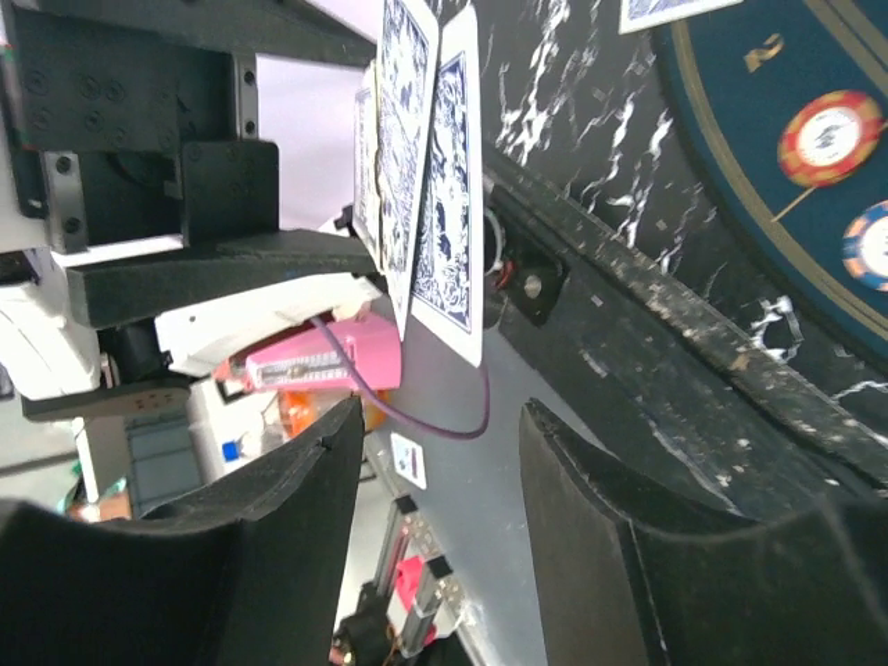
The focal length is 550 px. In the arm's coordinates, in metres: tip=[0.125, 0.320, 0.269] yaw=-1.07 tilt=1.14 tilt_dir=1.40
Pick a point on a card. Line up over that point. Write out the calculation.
Card: pixel (448, 285)
Spot straight below the gripper: (868, 315)
Error right in the picture ≈ 0.017 m, after correcting for the viewing angle (in raw pixels, the point is left of the landing spot)
Error up in the picture ≈ 0.037 m
Picture right, in the arm's axes = (cos(yaw), sin(yaw)) = (cos(-1.07), sin(-1.07)) = (0.480, -0.877)
Picture up, in the arm's axes = (-sin(yaw), cos(yaw)) = (0.877, 0.480)
Move = error right · picture right + error up · picture up = 0.017 · (0.480, -0.877) + 0.037 · (0.877, 0.480) = (0.041, 0.003) m
Target = tip + move = (0.125, 0.320) + (0.041, 0.003) = (0.166, 0.323) m
Distance to move = √(0.041² + 0.003²) = 0.041 m
Lined up before the move (within 0.02 m)? 0.041 ≥ 0.02, so no
